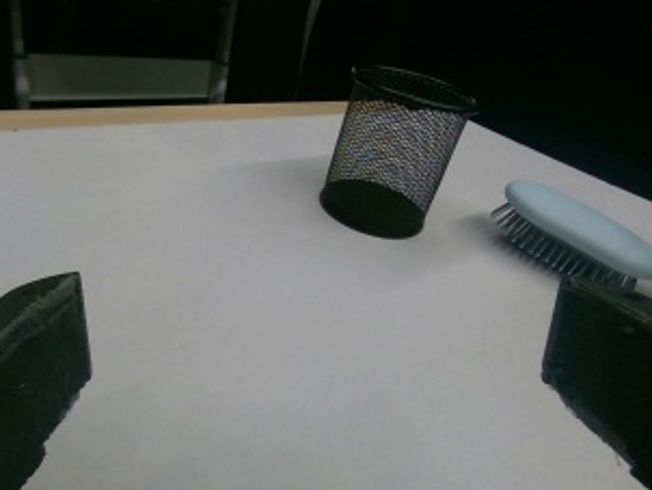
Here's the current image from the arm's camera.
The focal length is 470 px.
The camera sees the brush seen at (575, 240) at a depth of 33.3cm.
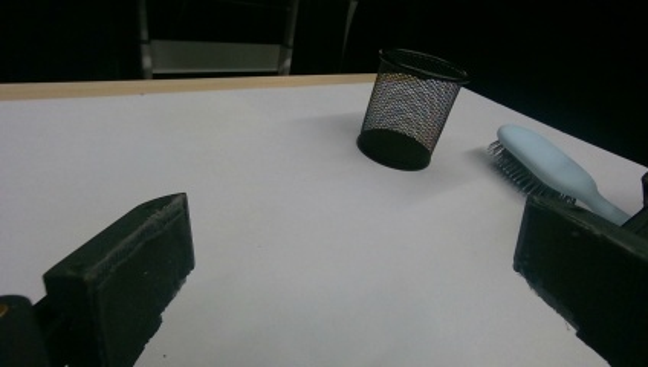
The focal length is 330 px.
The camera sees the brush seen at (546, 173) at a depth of 32.9cm.
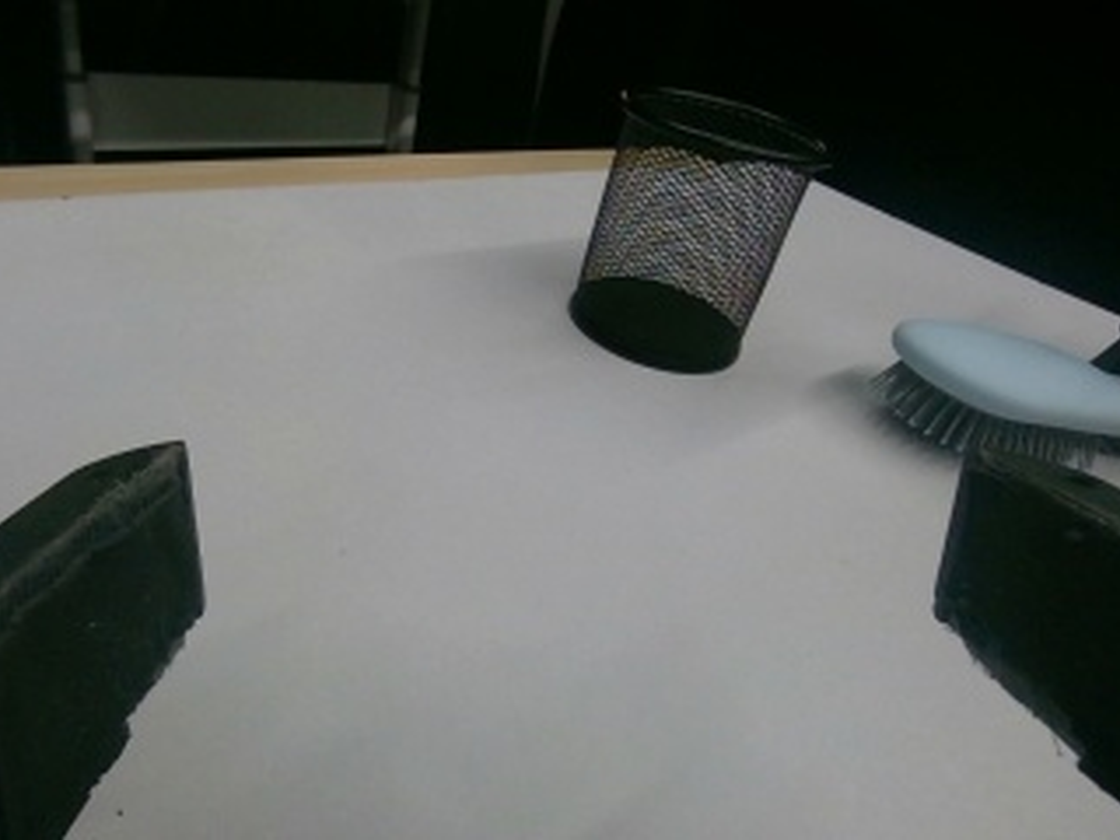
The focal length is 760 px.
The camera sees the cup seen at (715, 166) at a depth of 28.4cm.
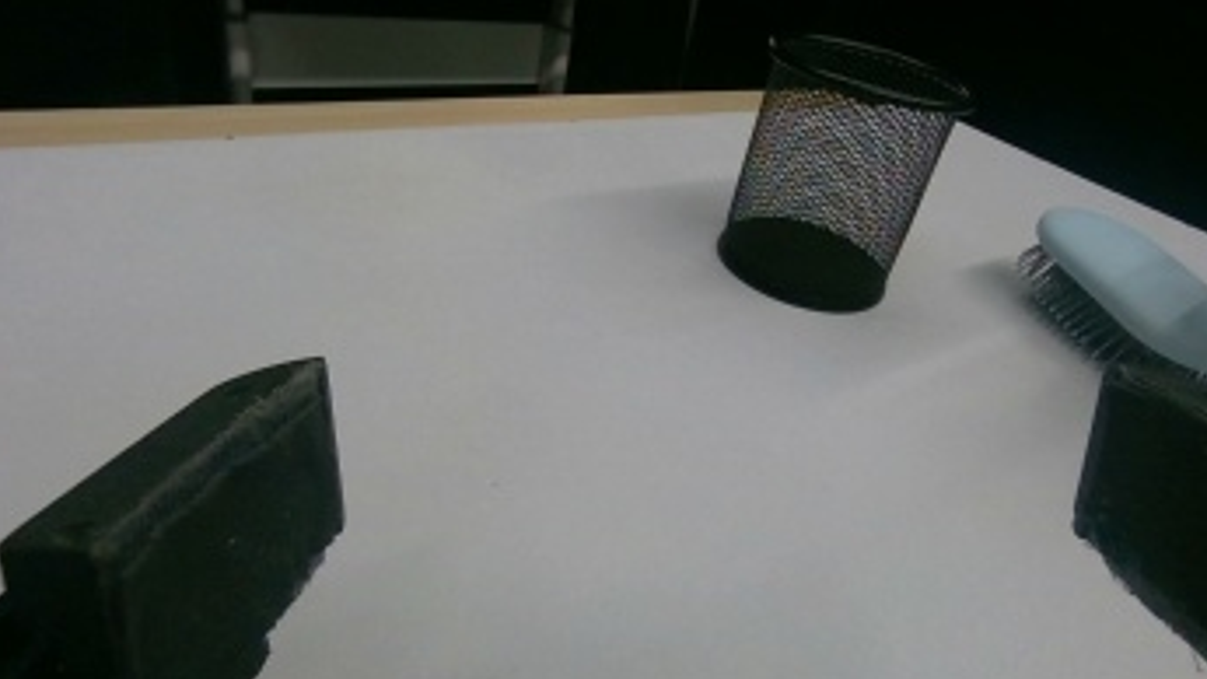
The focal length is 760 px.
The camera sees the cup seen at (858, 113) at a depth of 29.3cm.
